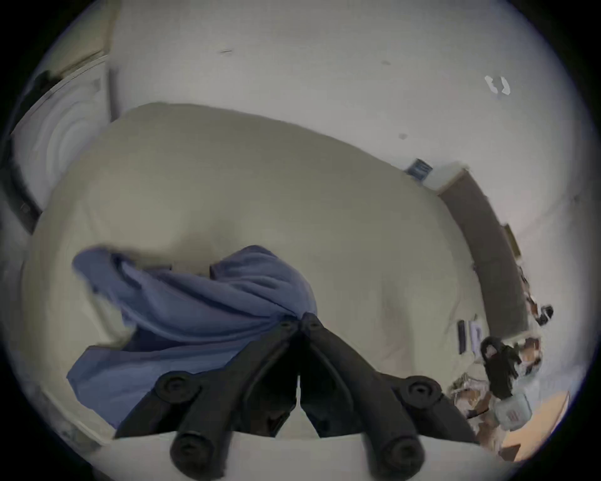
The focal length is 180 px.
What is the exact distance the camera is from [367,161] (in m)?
0.797

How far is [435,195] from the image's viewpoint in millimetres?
1026

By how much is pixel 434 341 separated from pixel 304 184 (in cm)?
66.4

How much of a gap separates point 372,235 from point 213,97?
0.912 m

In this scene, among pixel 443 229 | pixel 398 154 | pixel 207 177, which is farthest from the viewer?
pixel 398 154

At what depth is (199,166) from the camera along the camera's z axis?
40.4 cm

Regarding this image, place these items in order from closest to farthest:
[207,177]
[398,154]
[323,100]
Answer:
1. [207,177]
2. [323,100]
3. [398,154]

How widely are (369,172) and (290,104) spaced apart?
1.592 feet

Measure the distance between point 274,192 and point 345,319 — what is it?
352 mm

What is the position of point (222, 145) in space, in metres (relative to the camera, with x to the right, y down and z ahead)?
(-0.250, -0.303, 0.475)

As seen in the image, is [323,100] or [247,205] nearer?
[247,205]

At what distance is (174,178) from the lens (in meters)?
0.355

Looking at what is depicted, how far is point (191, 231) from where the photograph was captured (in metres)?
0.317

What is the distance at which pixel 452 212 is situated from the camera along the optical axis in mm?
903

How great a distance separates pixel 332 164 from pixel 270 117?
40.6 cm

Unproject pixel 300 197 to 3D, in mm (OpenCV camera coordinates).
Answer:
(-2, -120, 476)

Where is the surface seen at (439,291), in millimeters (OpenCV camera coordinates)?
(531, 192, 529)

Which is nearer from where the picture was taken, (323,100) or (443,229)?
(323,100)

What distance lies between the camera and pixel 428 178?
103.3 centimetres

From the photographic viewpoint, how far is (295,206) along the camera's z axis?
45.1 cm

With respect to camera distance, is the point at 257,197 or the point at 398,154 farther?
the point at 398,154

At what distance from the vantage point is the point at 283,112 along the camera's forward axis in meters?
0.695

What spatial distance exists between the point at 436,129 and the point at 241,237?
3.857ft
